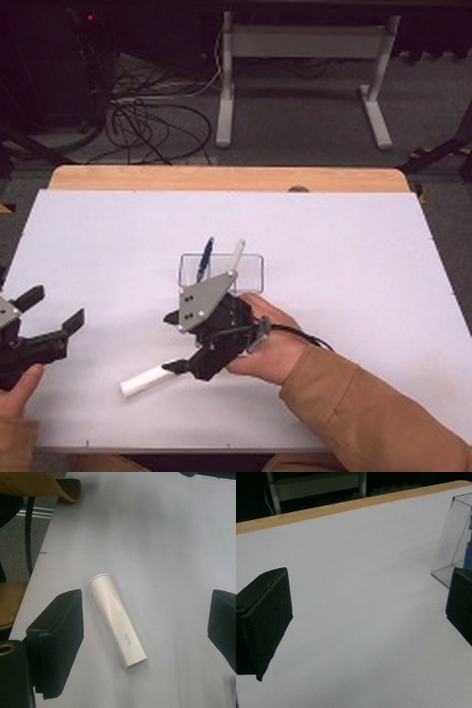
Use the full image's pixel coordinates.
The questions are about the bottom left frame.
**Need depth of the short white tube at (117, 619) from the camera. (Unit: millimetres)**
The short white tube at (117, 619) has a depth from the camera of 189 millimetres.

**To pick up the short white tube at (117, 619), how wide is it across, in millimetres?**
The span of the short white tube at (117, 619) from edge to edge is 19 millimetres.

